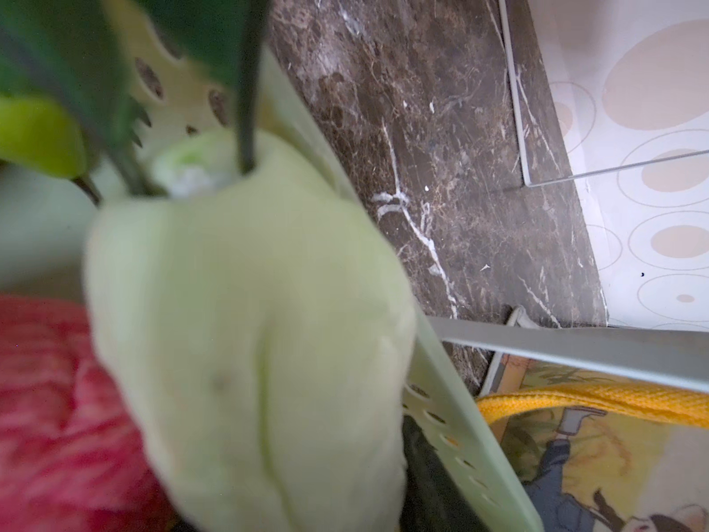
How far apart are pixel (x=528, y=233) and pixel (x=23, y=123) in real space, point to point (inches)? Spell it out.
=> fifteen inches
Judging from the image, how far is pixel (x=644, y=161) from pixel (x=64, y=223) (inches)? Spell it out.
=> twenty-three inches
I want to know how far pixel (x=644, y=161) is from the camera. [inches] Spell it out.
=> sixteen inches
